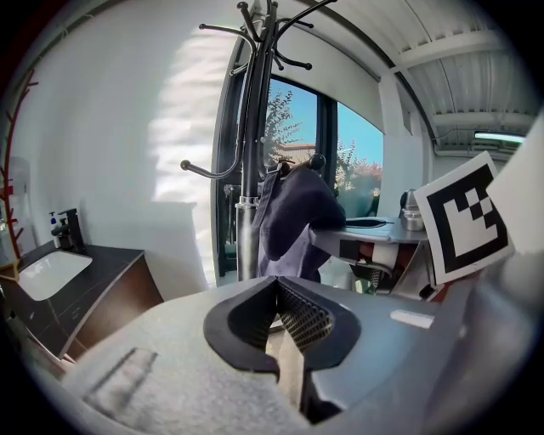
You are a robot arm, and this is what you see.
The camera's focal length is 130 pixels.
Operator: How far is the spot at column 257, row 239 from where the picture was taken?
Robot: 25 cm
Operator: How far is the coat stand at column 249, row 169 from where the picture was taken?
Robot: 22 cm
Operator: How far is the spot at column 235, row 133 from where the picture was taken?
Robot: 63 cm
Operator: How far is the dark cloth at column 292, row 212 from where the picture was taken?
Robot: 14 cm
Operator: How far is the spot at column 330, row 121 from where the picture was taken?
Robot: 80 cm
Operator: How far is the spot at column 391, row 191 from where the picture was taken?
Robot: 107 cm
